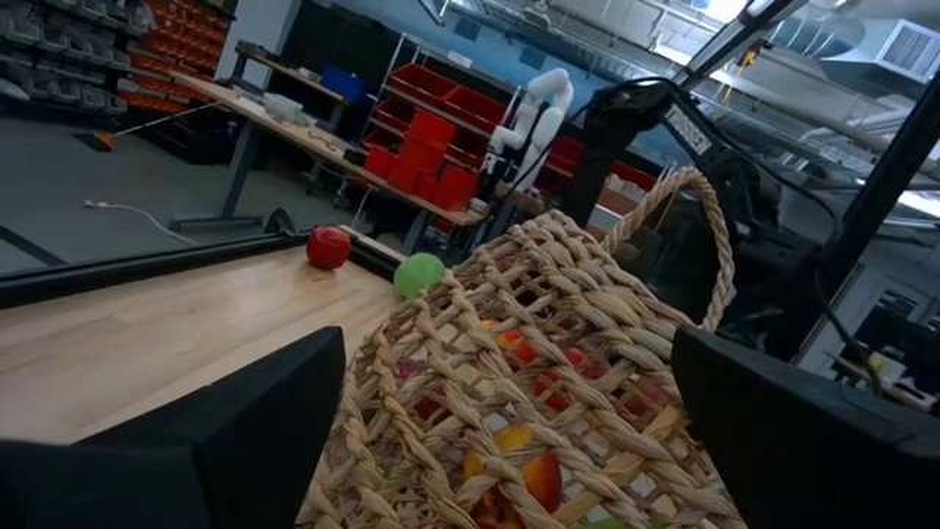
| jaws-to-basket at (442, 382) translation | 22mm to the left, 45mm down and 56mm forward |
